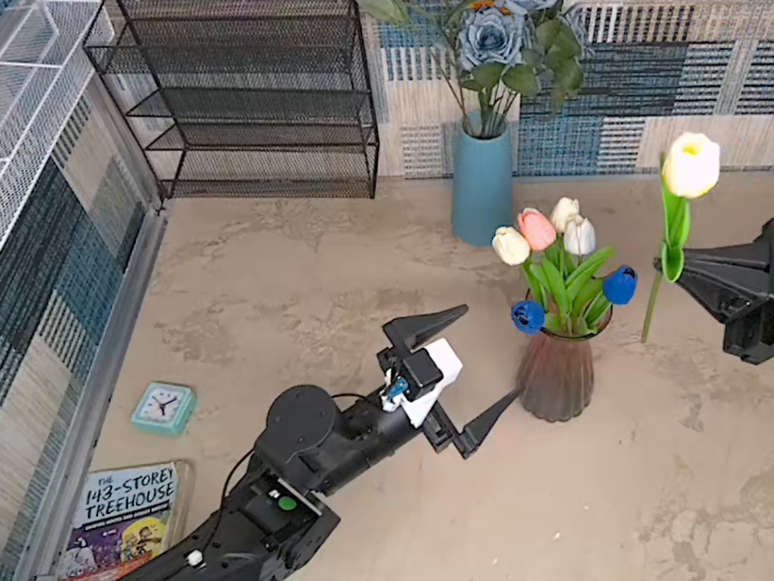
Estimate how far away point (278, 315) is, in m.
1.067
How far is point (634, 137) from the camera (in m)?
1.230
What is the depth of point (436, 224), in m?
1.179
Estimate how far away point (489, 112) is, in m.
1.018
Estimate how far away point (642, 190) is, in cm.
124.5
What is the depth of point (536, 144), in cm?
124.0
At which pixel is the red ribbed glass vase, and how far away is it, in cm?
(556, 376), 98.6 cm
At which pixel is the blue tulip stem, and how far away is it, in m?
(530, 317), 0.715 m
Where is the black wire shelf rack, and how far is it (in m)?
(231, 90), 1.130 m
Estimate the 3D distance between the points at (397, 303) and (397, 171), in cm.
27.9
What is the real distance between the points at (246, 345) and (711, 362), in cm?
66.5
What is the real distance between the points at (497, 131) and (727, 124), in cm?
44.0
